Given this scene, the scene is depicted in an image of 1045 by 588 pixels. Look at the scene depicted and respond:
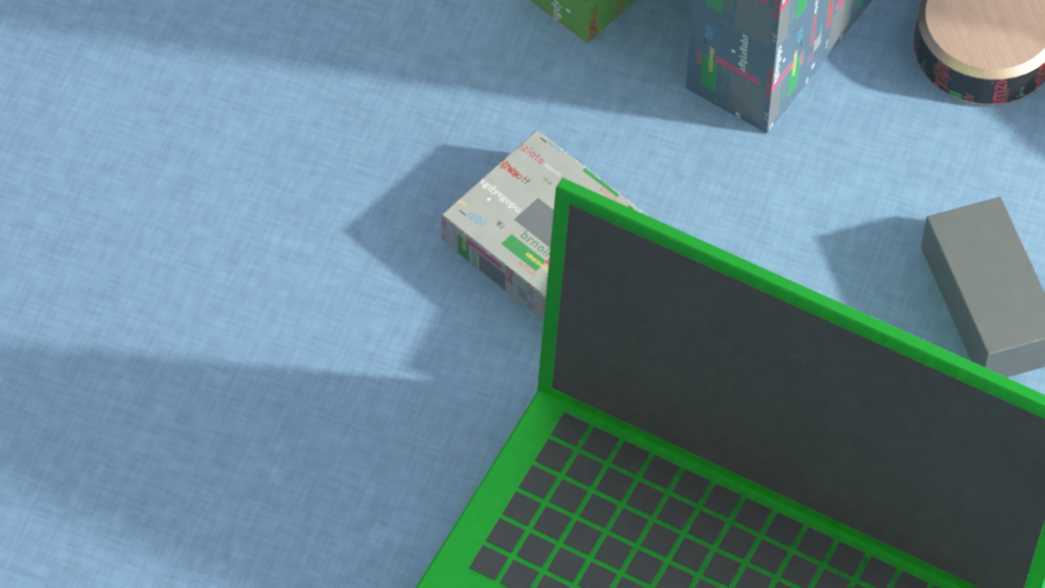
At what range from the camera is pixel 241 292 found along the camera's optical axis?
2119mm

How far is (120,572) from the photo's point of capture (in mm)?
2024

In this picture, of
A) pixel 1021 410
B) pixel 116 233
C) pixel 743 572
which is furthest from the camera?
pixel 116 233

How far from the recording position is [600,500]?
203.4cm

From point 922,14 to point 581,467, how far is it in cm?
36.0

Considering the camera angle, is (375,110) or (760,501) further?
(375,110)

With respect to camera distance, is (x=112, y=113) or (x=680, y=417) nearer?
(x=680, y=417)

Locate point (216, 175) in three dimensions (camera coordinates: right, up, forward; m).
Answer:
(-0.180, 0.069, 2.161)

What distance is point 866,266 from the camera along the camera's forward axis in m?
2.130

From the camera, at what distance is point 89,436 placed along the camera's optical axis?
2069 mm

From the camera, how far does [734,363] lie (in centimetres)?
195.9

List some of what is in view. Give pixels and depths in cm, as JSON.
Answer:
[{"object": "block", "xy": [988, 286], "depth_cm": 208.3}]

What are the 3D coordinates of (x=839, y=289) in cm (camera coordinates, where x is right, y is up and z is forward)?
(18.2, 0.3, 212.2)

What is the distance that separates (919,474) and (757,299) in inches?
5.31

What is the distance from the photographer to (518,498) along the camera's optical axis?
203.5 centimetres

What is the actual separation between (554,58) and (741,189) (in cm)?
14.3

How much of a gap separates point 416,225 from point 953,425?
387 mm

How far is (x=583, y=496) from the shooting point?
80.14 inches
